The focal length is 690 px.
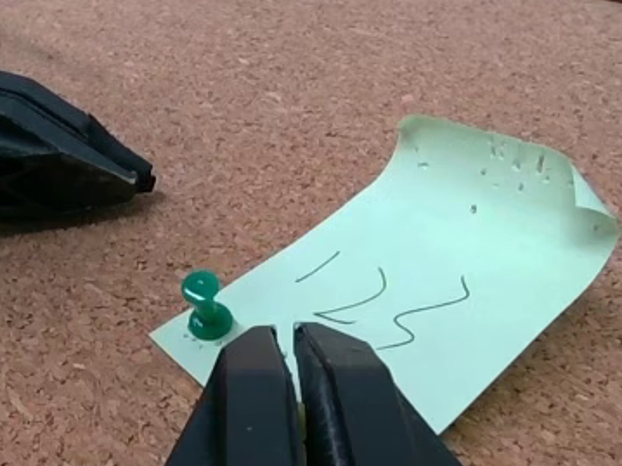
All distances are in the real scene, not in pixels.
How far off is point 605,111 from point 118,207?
12.2 cm

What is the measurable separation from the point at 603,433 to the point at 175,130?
0.120 metres

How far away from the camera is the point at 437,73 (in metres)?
0.200

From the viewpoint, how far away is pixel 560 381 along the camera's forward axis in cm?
11.4

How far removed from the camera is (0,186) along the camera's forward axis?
0.135 metres

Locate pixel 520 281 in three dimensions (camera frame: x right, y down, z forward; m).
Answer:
(0.035, 0.009, 0.122)

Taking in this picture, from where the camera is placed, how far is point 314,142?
17.2cm

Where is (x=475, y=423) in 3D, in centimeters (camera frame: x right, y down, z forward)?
(2.5, 2.9, 10.7)

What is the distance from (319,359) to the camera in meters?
0.086

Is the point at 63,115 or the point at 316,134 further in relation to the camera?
the point at 316,134

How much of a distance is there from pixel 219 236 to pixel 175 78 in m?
0.076

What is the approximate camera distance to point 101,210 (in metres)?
0.150

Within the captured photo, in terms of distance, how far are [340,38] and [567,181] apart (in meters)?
0.114

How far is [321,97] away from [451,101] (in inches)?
1.33

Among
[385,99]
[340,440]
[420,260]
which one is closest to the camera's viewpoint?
[340,440]

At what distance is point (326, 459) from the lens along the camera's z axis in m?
0.071

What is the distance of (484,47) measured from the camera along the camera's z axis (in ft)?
0.700

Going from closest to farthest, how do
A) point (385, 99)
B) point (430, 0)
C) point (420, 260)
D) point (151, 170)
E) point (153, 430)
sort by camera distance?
point (153, 430) < point (420, 260) < point (151, 170) < point (385, 99) < point (430, 0)

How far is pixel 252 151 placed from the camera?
0.168 m

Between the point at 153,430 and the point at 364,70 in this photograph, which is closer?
the point at 153,430

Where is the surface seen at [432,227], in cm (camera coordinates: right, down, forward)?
(2.3, -0.1, 13.7)

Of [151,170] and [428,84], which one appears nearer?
[151,170]

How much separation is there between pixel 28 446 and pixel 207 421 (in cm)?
4.4
